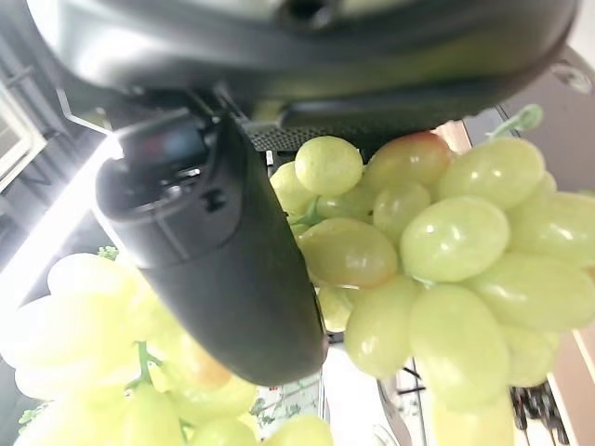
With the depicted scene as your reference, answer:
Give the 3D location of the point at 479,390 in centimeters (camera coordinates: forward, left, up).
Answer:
(6.6, -4.4, -3.8)

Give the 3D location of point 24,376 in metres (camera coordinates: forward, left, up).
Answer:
(0.082, 0.082, -0.044)

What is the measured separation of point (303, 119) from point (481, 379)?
75mm

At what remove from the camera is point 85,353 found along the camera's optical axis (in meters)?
0.08

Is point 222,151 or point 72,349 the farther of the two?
point 72,349

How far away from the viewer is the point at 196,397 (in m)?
0.09

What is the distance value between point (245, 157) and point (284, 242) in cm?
2.3

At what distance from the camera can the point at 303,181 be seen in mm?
95

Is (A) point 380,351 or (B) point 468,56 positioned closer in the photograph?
(B) point 468,56

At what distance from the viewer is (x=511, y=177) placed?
0.08m

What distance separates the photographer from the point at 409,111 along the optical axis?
0.06 meters

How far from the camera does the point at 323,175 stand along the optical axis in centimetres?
9.2

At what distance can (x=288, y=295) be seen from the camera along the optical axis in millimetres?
76

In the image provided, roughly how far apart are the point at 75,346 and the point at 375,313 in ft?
0.29

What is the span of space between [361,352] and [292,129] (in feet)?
0.27

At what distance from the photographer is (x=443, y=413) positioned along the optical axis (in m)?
0.07

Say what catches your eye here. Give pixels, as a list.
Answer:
- green grapes (437, 279)
